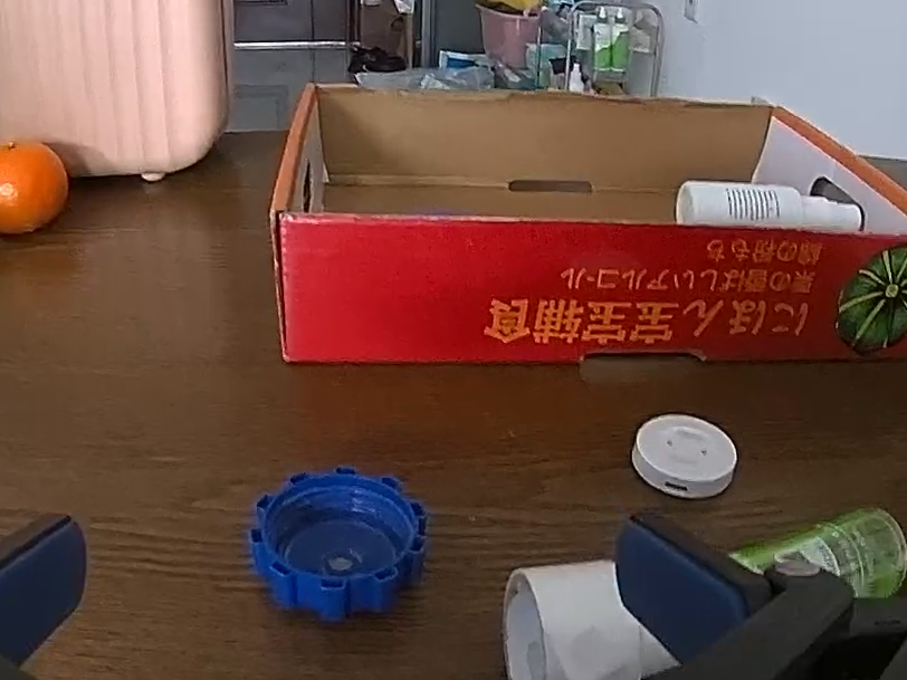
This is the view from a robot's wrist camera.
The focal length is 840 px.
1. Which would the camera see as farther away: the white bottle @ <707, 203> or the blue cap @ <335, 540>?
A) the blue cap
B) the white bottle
B) the white bottle
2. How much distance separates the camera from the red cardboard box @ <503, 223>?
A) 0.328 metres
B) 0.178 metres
A) 0.328 metres
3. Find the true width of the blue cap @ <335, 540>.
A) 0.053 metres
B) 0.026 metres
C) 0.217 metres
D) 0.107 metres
A) 0.053 metres
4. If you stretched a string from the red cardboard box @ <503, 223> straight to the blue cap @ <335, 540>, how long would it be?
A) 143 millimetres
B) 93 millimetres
A) 143 millimetres
